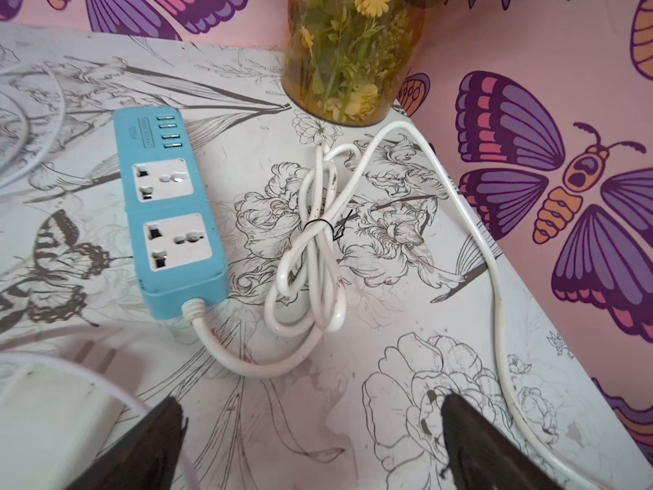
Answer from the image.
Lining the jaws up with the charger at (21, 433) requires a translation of 0.124 meters to the left and 0.032 meters down.
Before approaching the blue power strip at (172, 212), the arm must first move 0.091 meters to the left and 0.025 meters up.
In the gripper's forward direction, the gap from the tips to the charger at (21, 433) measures 0.013 meters.
